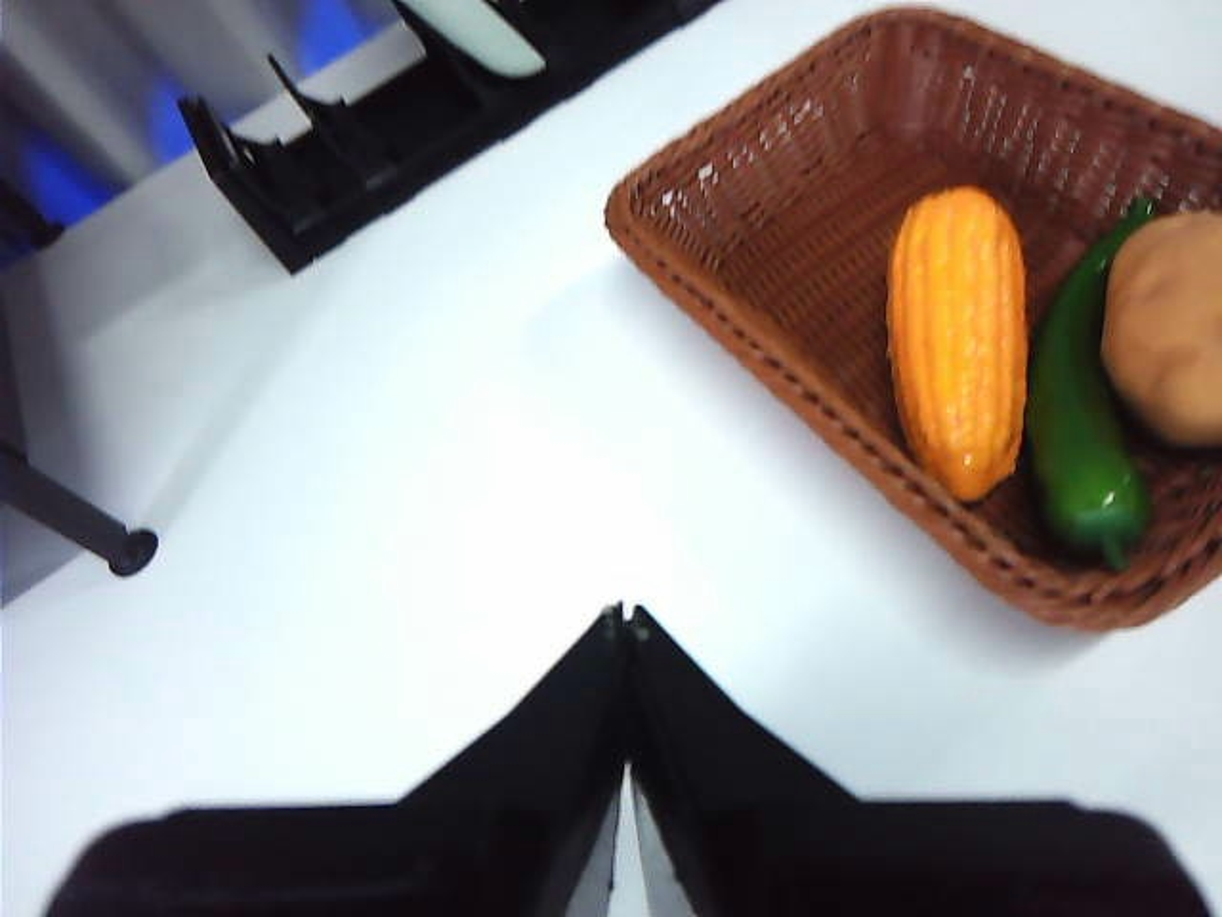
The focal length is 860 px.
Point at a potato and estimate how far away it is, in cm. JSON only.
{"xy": [1165, 285], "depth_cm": 29.7}
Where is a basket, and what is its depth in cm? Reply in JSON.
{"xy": [760, 220], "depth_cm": 45.3}
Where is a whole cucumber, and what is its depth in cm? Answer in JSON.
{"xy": [1093, 488], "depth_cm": 28.7}
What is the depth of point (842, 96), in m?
0.441
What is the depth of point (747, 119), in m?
0.421
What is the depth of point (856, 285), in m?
0.416
